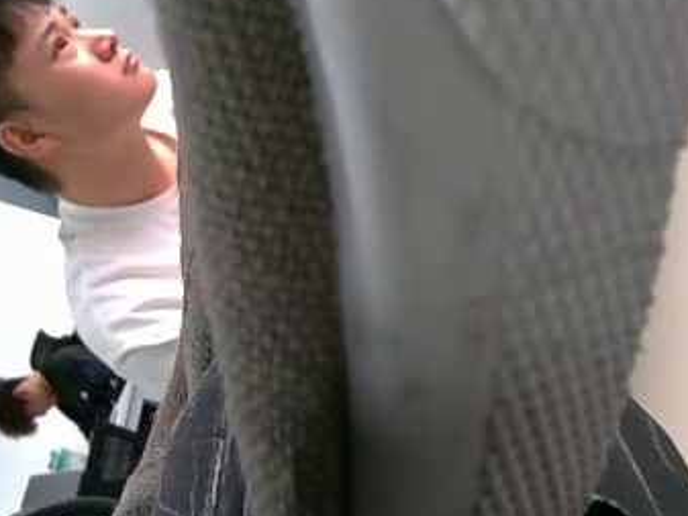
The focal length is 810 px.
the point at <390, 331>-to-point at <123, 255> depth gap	86.1 cm
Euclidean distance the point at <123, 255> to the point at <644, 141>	91.0 cm
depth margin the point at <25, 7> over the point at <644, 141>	79.7 cm
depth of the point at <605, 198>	7.0 cm
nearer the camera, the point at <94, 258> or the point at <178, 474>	the point at <178, 474>
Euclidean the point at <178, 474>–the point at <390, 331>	2.6 cm
